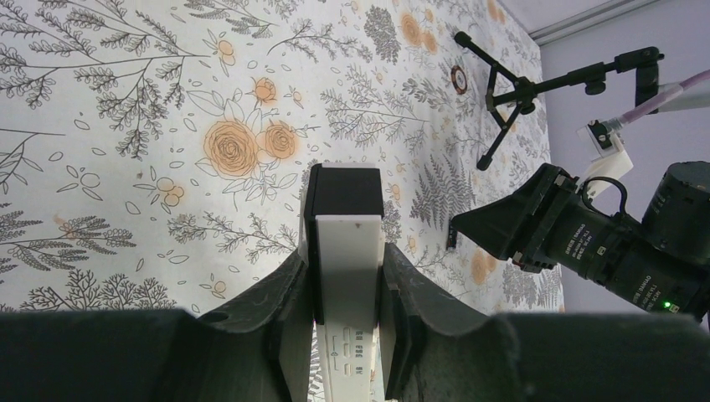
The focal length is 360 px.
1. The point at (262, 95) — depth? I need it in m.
I'd estimate 0.269 m.
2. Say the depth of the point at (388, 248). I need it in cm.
It's about 13.2 cm away.
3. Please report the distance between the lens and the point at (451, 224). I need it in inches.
Roughly 15.9 in.
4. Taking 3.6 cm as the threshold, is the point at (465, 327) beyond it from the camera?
Yes
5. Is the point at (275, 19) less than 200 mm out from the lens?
No
